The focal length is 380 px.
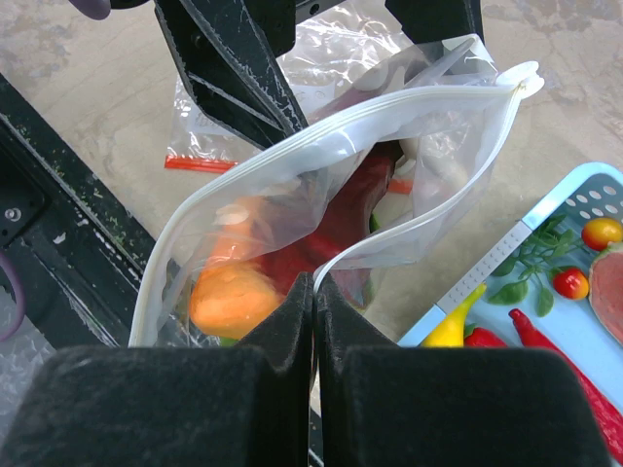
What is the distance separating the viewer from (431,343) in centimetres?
30.3

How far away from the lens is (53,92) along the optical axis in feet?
1.288

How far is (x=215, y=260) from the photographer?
166 mm

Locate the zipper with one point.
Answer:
(409, 95)

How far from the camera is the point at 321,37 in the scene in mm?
359

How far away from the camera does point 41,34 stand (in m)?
0.397

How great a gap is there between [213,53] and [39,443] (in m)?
0.159

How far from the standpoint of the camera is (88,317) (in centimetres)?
36.8

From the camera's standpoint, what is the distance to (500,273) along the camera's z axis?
0.322 meters

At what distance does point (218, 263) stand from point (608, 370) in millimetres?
335

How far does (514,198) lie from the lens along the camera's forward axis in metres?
0.331

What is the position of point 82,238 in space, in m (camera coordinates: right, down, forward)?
(-0.235, 0.000, 0.377)

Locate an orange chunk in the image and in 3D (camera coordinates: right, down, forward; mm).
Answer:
[234,297], at (-35, 24, 159)

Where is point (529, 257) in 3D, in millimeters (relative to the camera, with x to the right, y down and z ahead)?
(175, 16, 315)

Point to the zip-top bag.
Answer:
(438, 165)

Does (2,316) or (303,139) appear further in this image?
(2,316)

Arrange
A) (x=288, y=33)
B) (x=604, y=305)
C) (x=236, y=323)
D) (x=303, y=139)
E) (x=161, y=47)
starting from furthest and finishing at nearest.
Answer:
(x=161, y=47)
(x=604, y=305)
(x=288, y=33)
(x=236, y=323)
(x=303, y=139)

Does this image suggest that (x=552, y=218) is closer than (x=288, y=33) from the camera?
No

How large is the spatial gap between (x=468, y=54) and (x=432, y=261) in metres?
0.197

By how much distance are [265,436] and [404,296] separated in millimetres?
309
